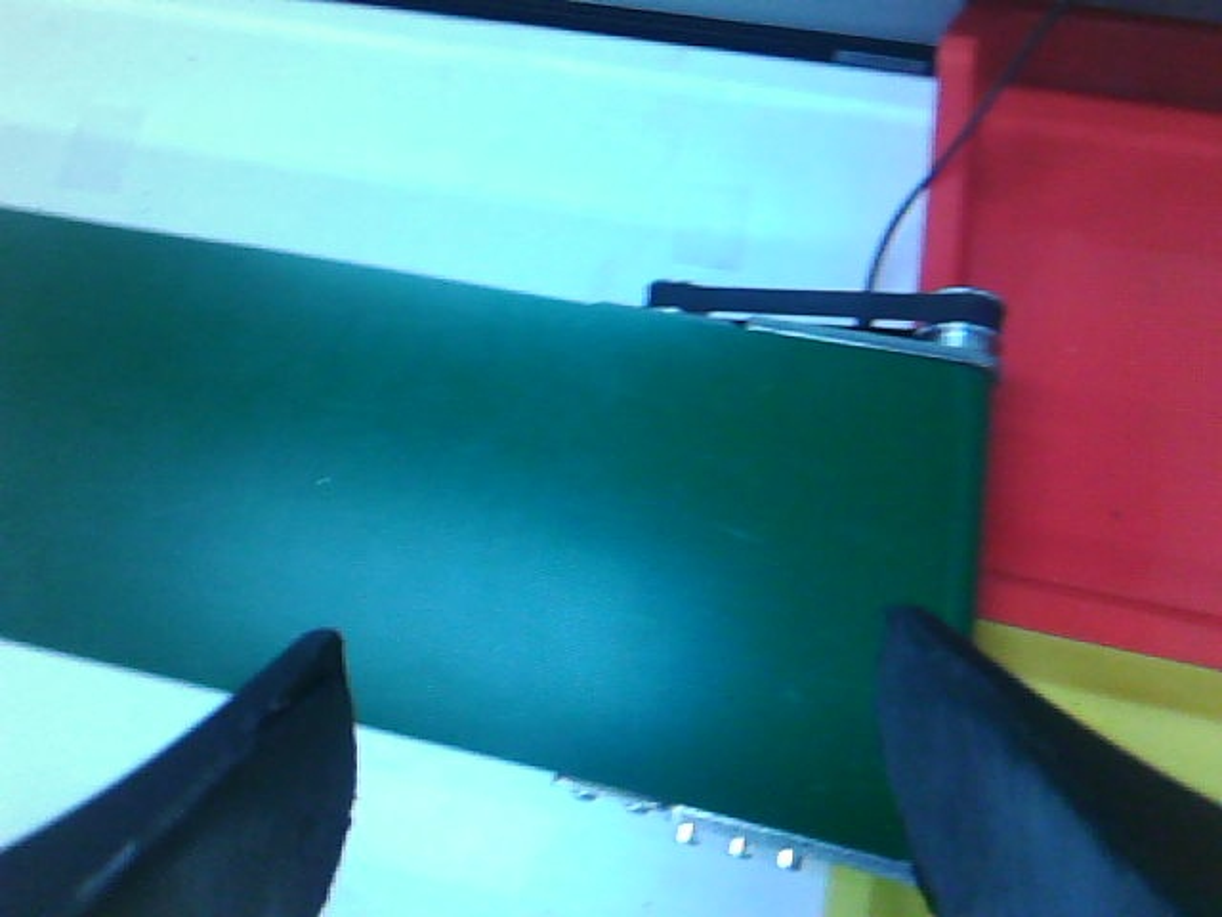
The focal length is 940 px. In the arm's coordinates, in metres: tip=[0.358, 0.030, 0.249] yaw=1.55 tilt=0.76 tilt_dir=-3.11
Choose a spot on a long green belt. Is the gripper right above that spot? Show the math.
Long green belt: pixel (604, 539)
Going straight down, the gripper lands at: (658, 772)
Offset right in the image ≈ -0.013 m
Offset up in the image ≈ 0.067 m
Image right, in the arm's axes = (cos(yaw), sin(yaw)) = (cos(1.55), sin(1.55)) = (0.021, 1.000)
Image up, in the arm's axes = (-sin(yaw), cos(yaw)) = (-1.000, 0.021)
Move = offset right * image right + offset up * image up = -0.013 * (0.021, 1.000) + 0.067 * (-1.000, 0.021) = (-0.067, -0.012) m
New position = tip + move = (0.358, 0.030) + (-0.067, -0.012) = (0.291, 0.018) m
Distance to move = sqrt((-0.067)^2 + (-0.012)^2) = 0.068 m
Lined up (within 0.02 m)? 0.068 >= 0.02, so no
